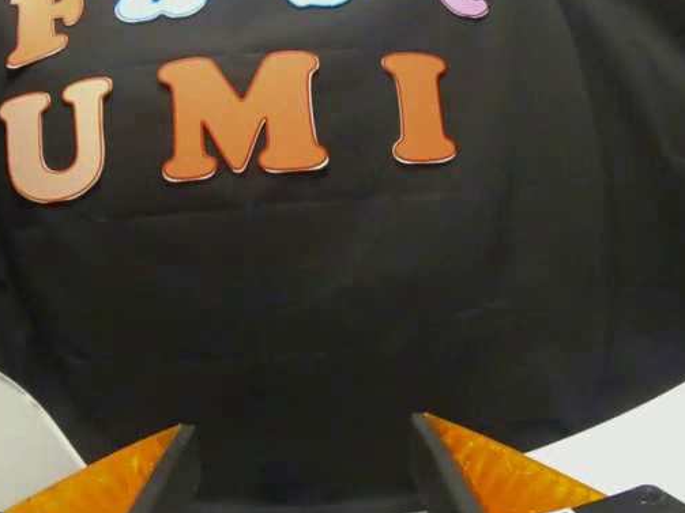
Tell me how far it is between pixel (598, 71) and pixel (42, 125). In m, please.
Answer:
1.583 metres.
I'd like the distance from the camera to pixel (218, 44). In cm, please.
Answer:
97.2 centimetres.
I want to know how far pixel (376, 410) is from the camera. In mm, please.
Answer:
1163 millimetres.
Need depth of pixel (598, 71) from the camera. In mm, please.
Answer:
1077 millimetres.
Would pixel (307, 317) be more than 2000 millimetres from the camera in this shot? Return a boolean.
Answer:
False
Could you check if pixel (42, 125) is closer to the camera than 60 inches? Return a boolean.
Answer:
True
